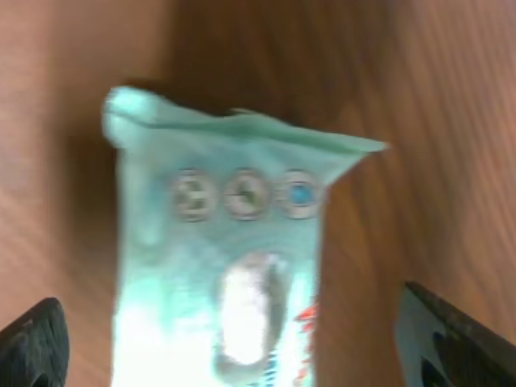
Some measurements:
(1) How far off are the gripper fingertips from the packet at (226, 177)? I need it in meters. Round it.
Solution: about 0.05 m
